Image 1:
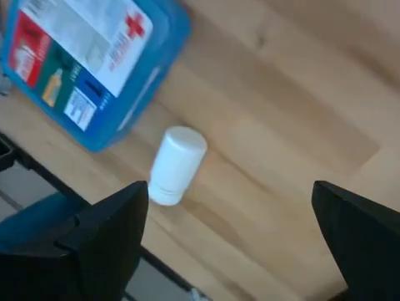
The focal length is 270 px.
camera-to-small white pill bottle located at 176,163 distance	23.3 centimetres
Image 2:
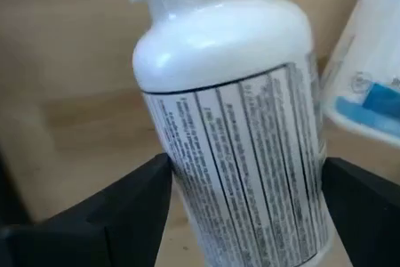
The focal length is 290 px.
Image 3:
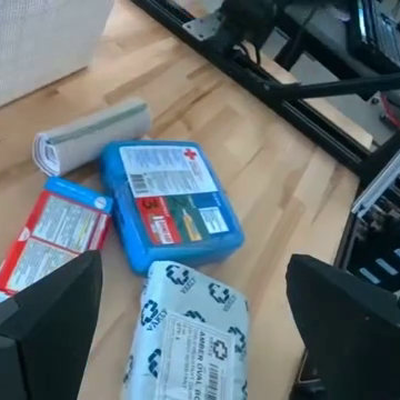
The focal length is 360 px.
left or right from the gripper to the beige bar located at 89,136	left
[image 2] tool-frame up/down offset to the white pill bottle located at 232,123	2.5 centimetres up
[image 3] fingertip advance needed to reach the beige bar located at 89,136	31.5 centimetres
